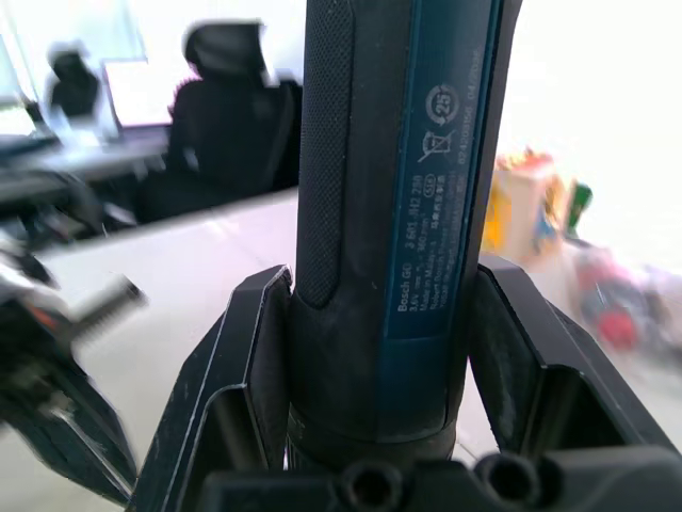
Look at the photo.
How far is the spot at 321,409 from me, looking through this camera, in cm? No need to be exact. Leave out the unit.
8
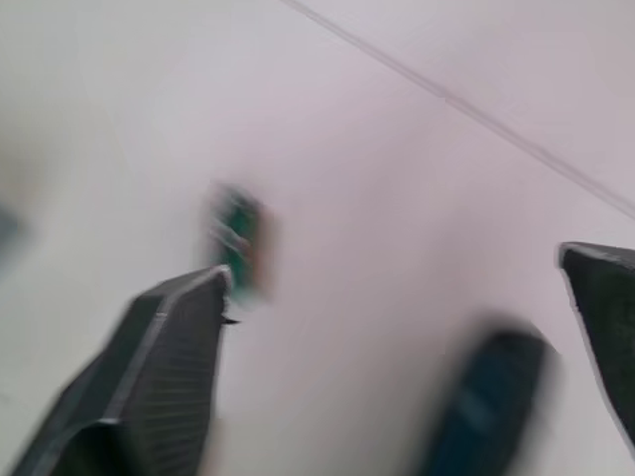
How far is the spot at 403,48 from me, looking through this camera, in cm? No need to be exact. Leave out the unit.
26
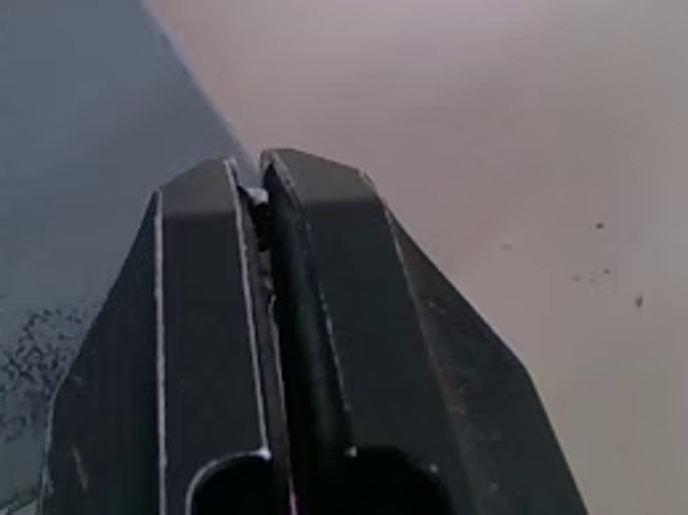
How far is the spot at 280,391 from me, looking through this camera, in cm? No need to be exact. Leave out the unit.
7
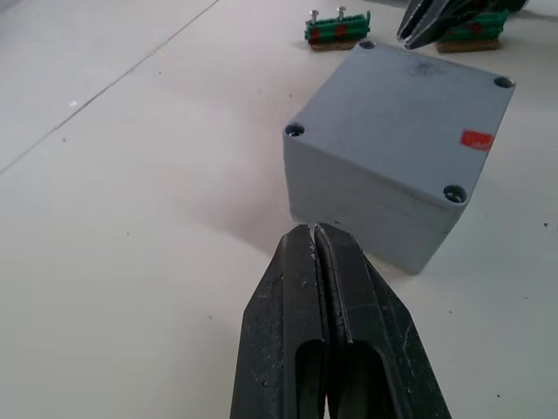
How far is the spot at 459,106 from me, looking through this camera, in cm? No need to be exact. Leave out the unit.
14
